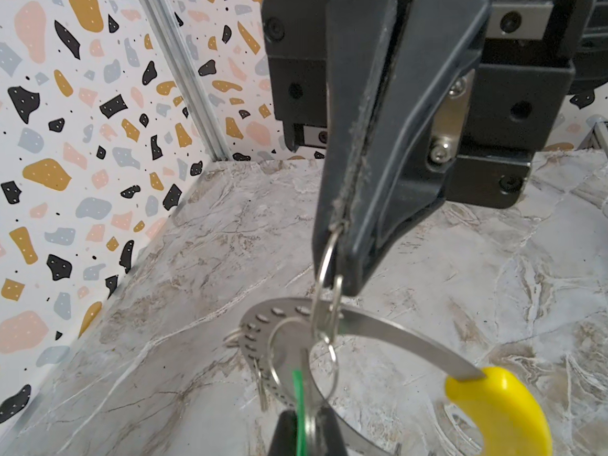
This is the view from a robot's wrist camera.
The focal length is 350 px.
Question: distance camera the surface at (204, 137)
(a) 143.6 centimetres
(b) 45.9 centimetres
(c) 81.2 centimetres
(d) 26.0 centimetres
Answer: c

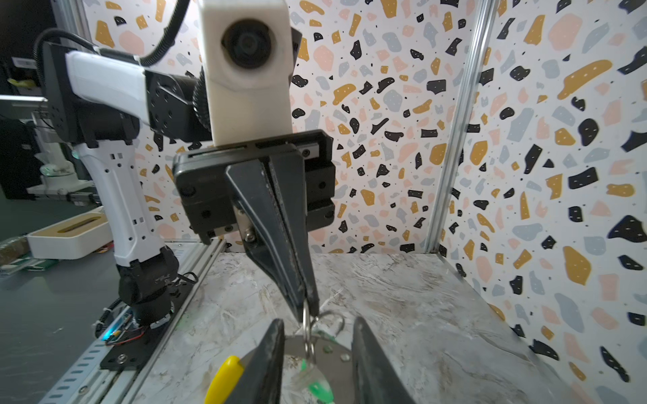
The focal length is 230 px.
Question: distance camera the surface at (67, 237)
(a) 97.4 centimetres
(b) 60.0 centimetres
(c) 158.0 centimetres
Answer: b

